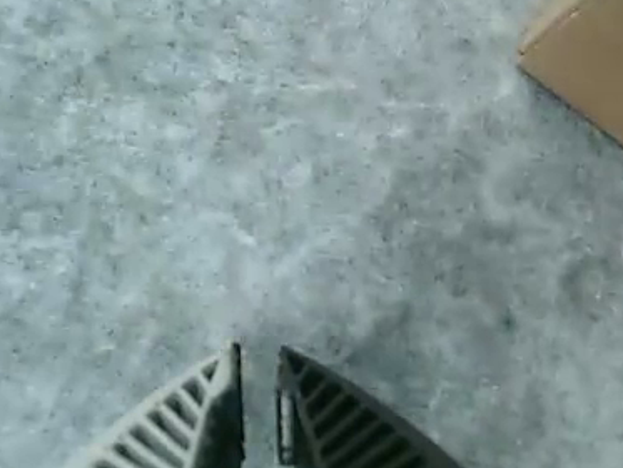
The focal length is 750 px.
Operator: Determine whether the spot at (217, 447) is positioned at a distance of less than 200mm from the camera. Write 1 for yes and 0 for no.
Robot: 1
Operator: I want to know how far the spot at (231, 152) is from the camera.
Robot: approximately 172mm
Operator: What distance is the spot at (301, 0) from the camera at?
Robot: approximately 184mm
Operator: Determine whether the spot at (89, 144) is positioned at a distance of less than 200mm from the camera. Write 1 for yes and 0 for no.
Robot: 1
Operator: How distant is the spot at (271, 20) from the spot at (301, 0)?
Robot: approximately 9mm
